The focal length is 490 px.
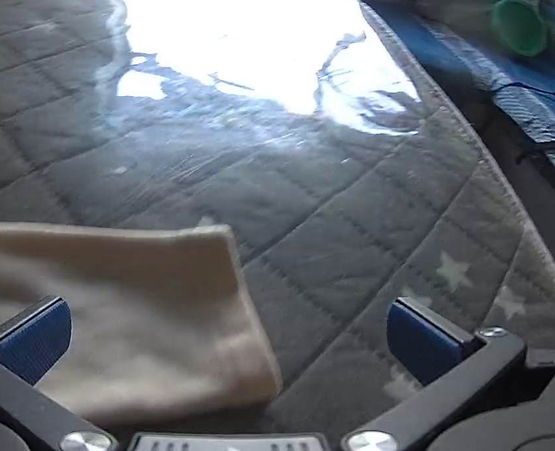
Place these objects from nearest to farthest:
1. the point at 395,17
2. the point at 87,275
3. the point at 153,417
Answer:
the point at 153,417 → the point at 87,275 → the point at 395,17

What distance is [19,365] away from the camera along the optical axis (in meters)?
0.100

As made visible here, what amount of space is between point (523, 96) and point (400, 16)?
0.575 m

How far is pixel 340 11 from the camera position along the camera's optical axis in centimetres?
50.1

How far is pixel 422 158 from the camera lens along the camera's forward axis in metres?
0.314

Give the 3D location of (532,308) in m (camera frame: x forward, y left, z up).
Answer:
(0.236, -0.138, -0.047)

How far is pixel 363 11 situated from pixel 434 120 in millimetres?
231

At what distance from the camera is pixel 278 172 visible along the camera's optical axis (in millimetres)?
265

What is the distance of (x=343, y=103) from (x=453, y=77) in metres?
1.271

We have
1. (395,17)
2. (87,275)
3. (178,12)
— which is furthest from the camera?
(395,17)

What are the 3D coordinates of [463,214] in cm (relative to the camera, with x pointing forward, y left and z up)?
(27.9, -11.2, 0.5)

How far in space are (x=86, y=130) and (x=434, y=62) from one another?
1390mm

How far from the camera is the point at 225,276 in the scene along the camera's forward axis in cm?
18.2

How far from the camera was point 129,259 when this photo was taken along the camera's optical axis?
17.9 centimetres

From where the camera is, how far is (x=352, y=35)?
0.452m

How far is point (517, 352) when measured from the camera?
0.093m

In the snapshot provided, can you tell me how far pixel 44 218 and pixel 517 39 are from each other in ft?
6.370

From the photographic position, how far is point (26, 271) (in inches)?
6.59

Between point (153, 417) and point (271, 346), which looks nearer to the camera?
point (153, 417)

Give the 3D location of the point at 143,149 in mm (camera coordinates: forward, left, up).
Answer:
(251, 71, 40)

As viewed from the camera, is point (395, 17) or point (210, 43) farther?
point (395, 17)

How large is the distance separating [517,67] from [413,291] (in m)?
1.706

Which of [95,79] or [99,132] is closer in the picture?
[99,132]
